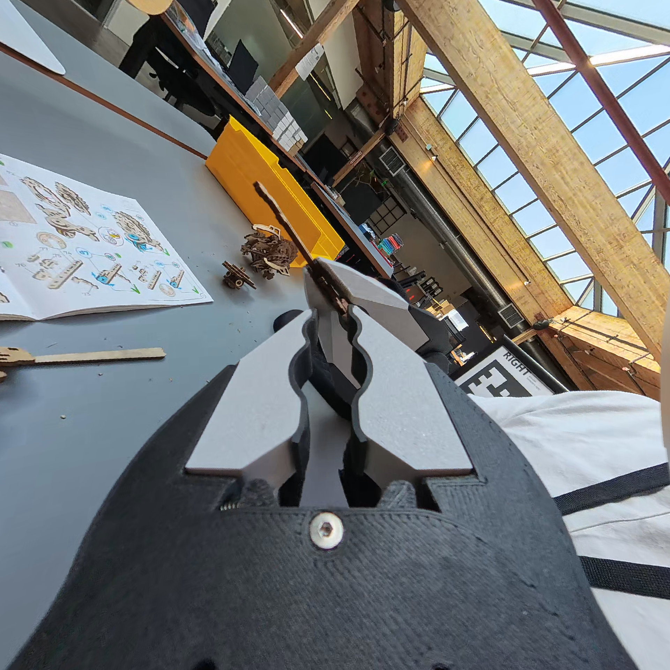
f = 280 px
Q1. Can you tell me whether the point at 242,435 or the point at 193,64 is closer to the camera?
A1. When the point at 242,435 and the point at 193,64 are compared by distance to the camera, the closer is the point at 242,435.

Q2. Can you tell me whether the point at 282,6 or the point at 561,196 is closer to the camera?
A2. When the point at 282,6 and the point at 561,196 are compared by distance to the camera, the closer is the point at 561,196.

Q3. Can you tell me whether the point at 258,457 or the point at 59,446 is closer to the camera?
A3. When the point at 258,457 and the point at 59,446 are compared by distance to the camera, the closer is the point at 258,457.

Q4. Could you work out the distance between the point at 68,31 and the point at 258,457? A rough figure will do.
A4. The segment joining the point at 68,31 and the point at 258,457 has a length of 14 ft.

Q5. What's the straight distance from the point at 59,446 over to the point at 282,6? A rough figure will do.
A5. The point at 59,446 and the point at 282,6 sit about 23 ft from each other.

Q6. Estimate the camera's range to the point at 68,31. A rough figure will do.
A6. The point at 68,31 is at a depth of 8 ft.

